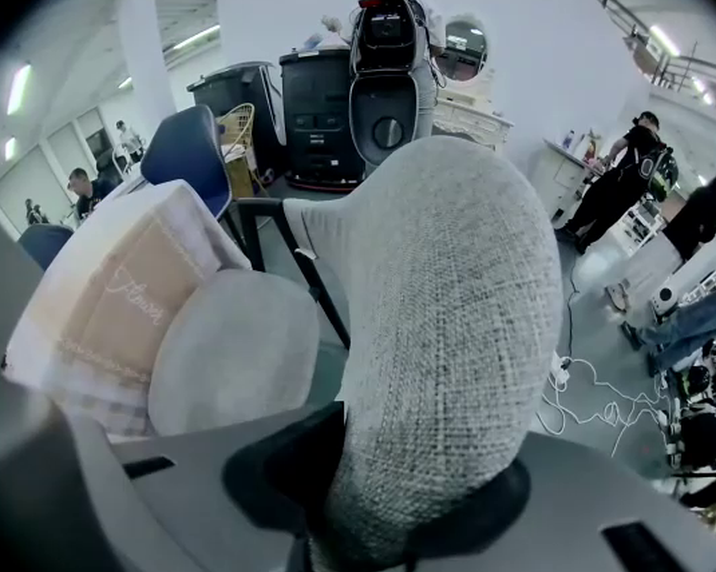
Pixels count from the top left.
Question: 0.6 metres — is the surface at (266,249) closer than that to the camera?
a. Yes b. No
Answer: b. No

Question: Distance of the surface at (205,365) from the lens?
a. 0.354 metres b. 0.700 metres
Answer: a. 0.354 metres

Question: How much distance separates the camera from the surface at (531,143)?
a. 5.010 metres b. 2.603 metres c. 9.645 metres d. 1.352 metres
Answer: d. 1.352 metres

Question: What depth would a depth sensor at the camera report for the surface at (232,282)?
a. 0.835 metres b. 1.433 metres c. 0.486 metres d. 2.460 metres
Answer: c. 0.486 metres

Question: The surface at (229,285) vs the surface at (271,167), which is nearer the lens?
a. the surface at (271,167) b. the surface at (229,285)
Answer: b. the surface at (229,285)

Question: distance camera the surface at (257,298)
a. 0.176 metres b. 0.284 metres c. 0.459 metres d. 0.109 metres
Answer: c. 0.459 metres

